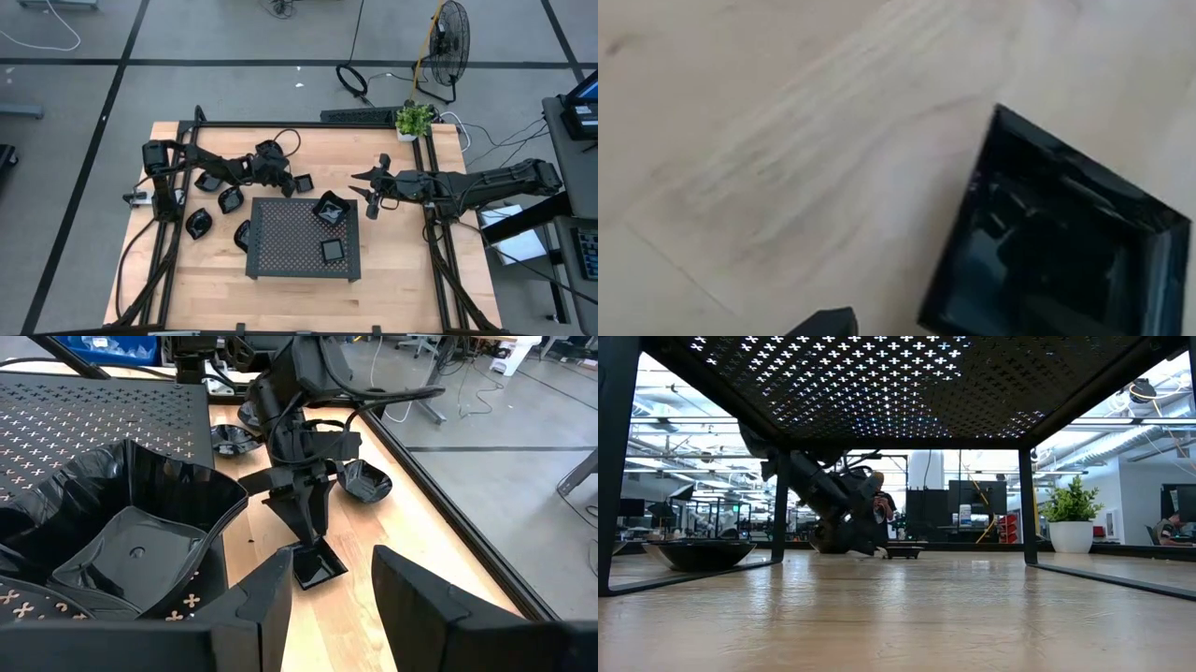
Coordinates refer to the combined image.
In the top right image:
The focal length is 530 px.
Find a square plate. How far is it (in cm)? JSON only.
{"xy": [1062, 247], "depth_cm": 12.1}
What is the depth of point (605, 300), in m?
0.097
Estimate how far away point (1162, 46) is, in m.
0.193
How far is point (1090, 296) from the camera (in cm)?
11.7
